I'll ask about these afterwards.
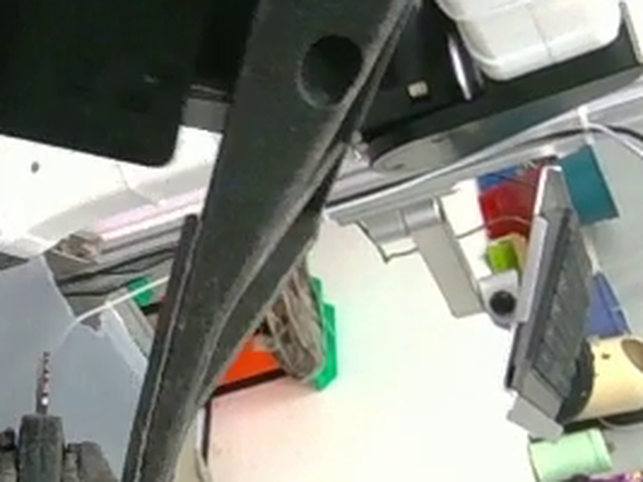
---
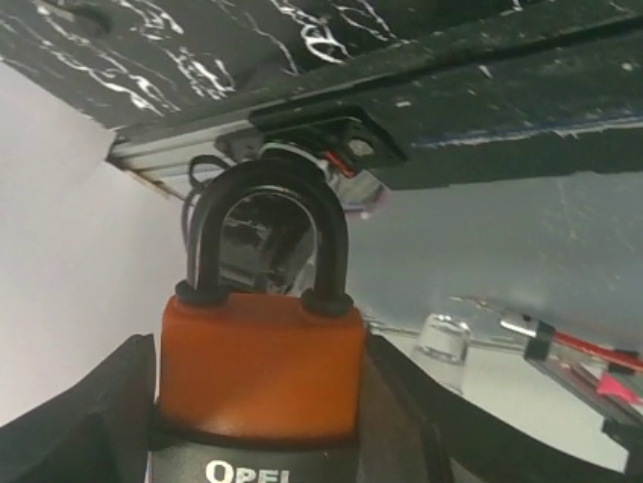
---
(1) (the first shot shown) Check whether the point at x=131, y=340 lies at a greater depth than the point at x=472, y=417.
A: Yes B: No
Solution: B
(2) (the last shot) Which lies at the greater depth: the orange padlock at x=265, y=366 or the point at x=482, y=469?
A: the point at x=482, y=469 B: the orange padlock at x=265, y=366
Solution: B
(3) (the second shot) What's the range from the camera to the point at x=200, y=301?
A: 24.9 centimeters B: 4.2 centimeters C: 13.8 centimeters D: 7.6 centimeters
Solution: C
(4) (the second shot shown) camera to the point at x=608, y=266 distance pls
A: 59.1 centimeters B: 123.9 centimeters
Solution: A
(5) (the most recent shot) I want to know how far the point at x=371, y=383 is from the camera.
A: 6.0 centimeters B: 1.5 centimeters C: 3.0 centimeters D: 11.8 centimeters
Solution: D
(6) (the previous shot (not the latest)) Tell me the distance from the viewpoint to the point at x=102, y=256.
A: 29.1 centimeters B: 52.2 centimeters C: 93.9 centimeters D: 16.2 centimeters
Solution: C
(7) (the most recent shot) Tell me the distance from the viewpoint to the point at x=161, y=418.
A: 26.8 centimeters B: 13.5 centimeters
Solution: B
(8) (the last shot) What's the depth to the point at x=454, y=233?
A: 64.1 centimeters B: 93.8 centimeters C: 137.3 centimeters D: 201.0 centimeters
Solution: A
